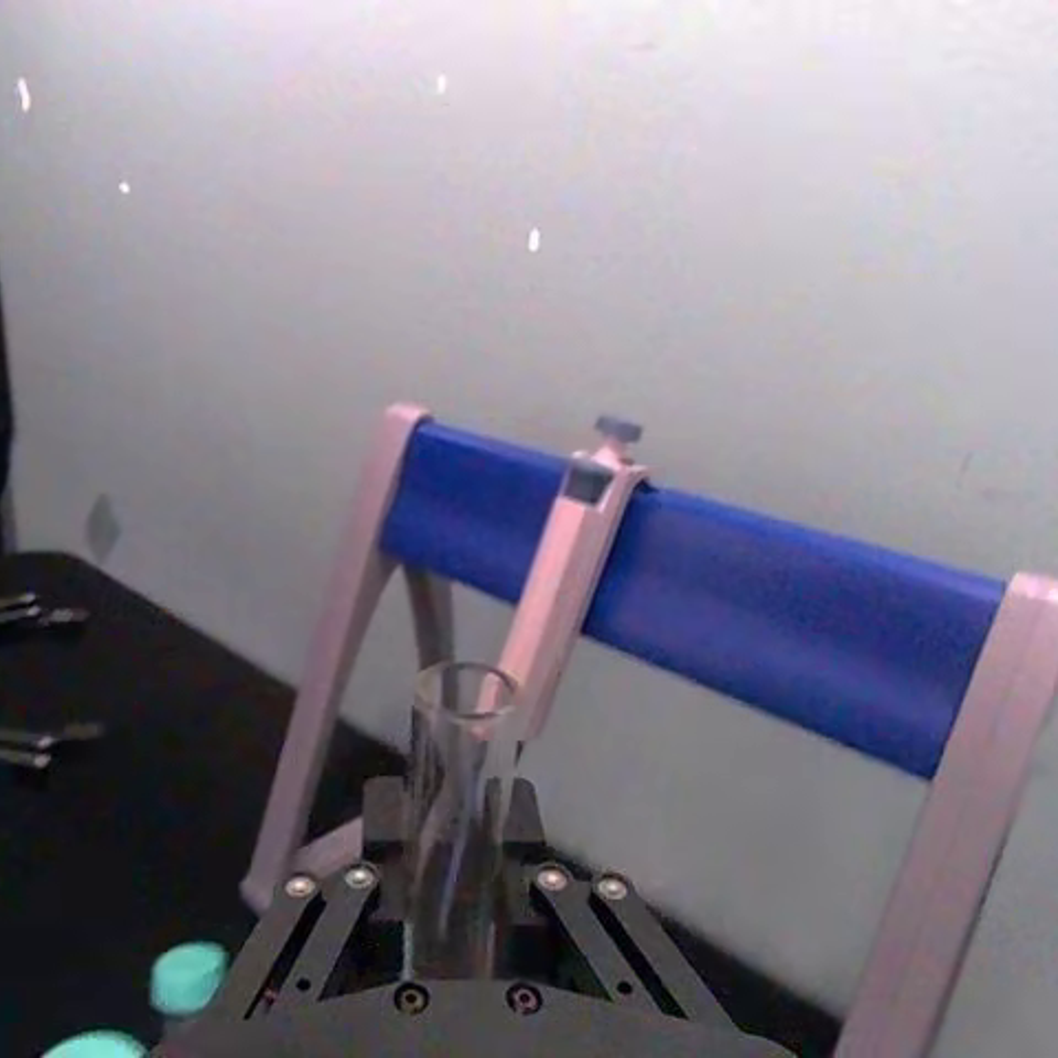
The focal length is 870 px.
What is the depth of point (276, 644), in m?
0.722
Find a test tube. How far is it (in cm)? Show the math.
Position in the image: (461, 772)
Edge pixels: (407, 816), (503, 826)
Apparent span = √((503 - 407)² + (826 - 816)²) = 97 px
Real span ≈ 1.5 cm
Distance = focal length × real span / apparent span = 870 × 1.5 / 97 = 13.5 cm
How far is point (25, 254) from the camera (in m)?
0.892
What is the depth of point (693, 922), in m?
0.494
